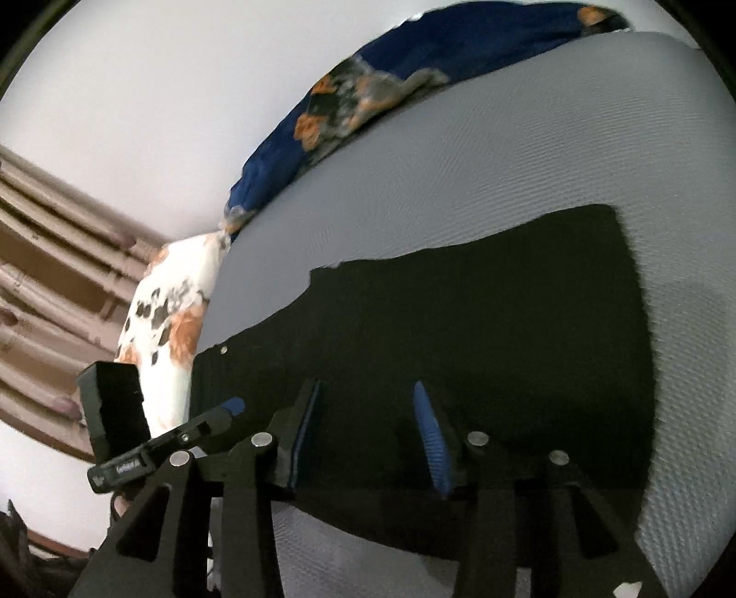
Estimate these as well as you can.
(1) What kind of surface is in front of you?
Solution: It is a grey, finely textured surface that looks like padded fabric.
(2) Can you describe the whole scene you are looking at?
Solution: A large piece of black fabric is spread out on a grey textured surface, with your gripper's two fingers over it. Behind it are a blue floral item and a white one with orange and dark flowers, near a pale wall. Another black gripper-like device is at the left, and pinkish-brown slats are visible beyond it.
(3) Pixel (x=326, y=241) is how far from the camera in inches? A rough figure will do. Number only.
Solution: 13
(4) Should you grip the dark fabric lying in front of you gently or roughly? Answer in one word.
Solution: Gently
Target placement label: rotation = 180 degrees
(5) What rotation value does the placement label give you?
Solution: 180 degrees
(6) Need depth of the white patterned cloth seen at (x=170, y=313) from the camera. [inches] A rough figure will do. Number only.
Solution: 24
(7) Of the two, pixel (x=603, y=281) and pixel (x=236, y=404), which is closest to the camera?
Solution: pixel (x=603, y=281)
